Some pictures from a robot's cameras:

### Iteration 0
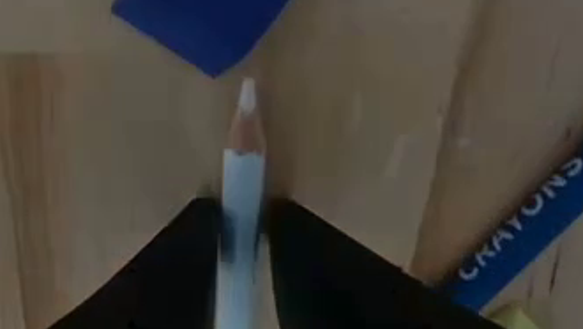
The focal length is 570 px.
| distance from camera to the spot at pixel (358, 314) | 6.8 cm. |

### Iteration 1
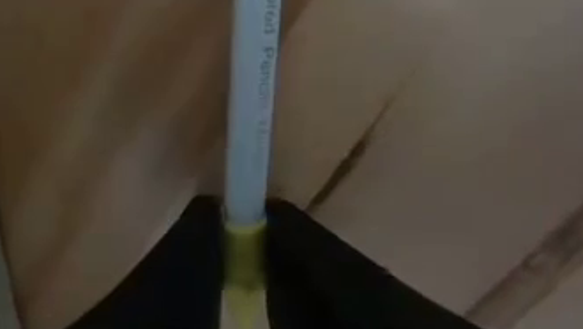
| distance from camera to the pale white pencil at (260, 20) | 7.4 cm. |
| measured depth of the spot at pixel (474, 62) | 8.2 cm. |
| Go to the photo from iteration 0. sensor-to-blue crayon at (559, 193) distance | 11.3 cm. |
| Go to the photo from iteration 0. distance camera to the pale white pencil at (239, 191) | 10.3 cm. |
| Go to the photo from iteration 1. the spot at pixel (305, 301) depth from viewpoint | 8.0 cm. |
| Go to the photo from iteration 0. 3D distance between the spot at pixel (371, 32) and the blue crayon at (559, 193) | 4.8 cm. |
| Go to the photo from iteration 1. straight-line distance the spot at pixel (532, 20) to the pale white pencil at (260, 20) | 3.6 cm. |
